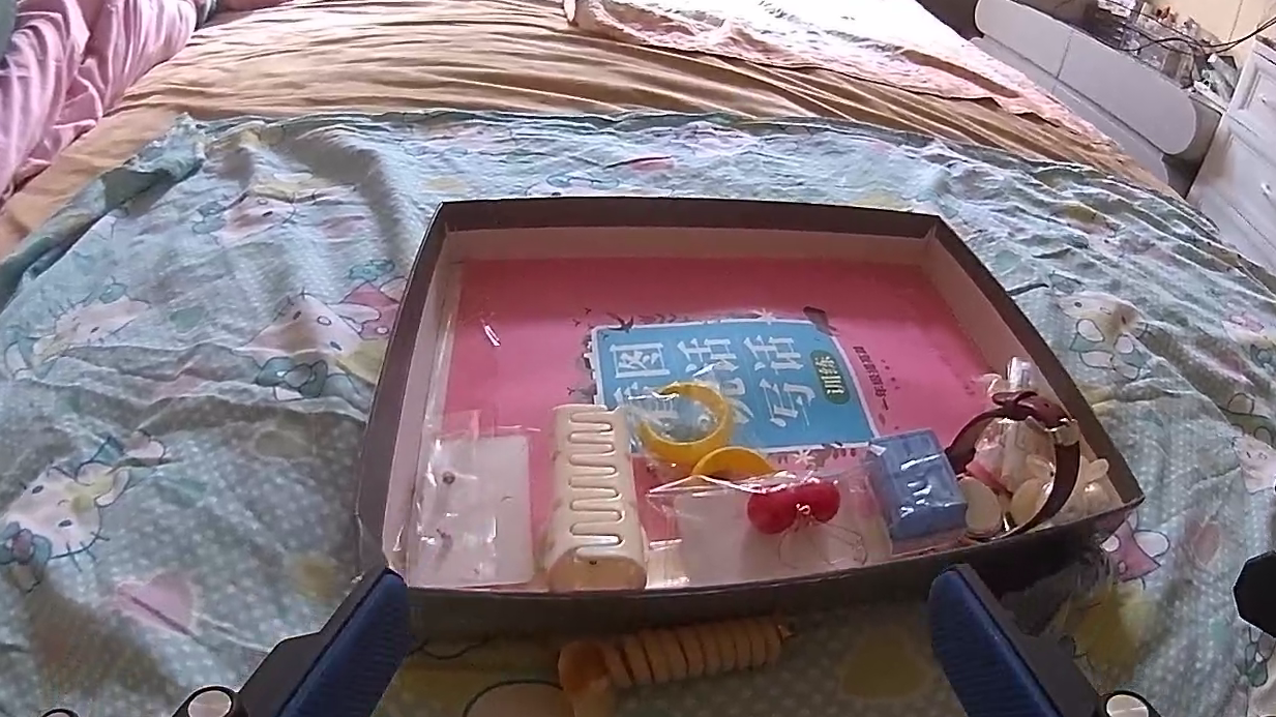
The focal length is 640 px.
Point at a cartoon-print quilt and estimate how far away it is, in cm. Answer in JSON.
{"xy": [150, 467], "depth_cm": 21.3}
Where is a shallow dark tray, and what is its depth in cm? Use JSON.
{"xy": [688, 213], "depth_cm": 34.4}
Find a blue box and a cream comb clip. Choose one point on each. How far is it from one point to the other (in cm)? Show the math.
Blue box: pixel (921, 487), depth ≈ 22.0 cm
Cream comb clip: pixel (590, 498), depth ≈ 19.1 cm
Gap across the image ≈ 11.7 cm
Depth gap = 22.0 − 19.1 = 2.9 cm
Straight-line distance = √(gap across the image² + depth gap²) = √(11.7² + 2.9²) = 12.1 cm
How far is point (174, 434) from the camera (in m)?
0.23
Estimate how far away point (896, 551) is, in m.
0.22
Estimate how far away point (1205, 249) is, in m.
0.50
